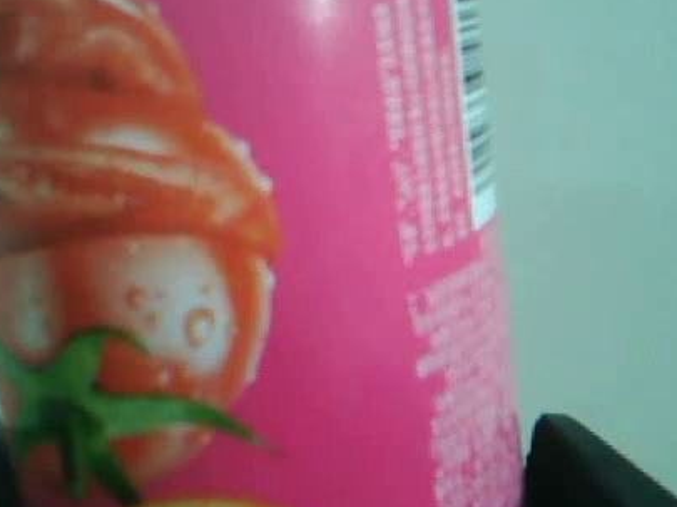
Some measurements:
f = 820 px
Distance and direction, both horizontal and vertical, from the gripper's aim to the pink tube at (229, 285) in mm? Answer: 6 millimeters to the left, 43 millimeters up
